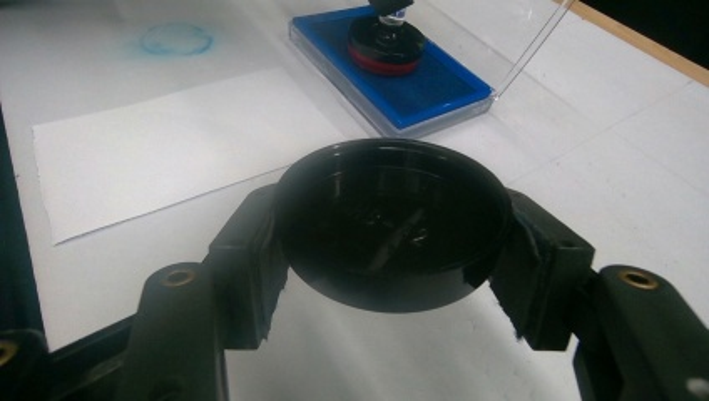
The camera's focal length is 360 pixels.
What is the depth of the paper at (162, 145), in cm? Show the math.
Physical size ≈ 14.8 cm
Edges: (42, 186), (307, 97)
Size in pixels = √((307 − 42)² + (186 − 97)²) = 280 px
Depth = focal length × physical size ÷ size in pixels = 360 × 14.8 ÷ 280 = 19.0 cm
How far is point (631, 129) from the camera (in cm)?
26.9
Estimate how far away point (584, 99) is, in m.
0.285
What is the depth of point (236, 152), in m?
0.200
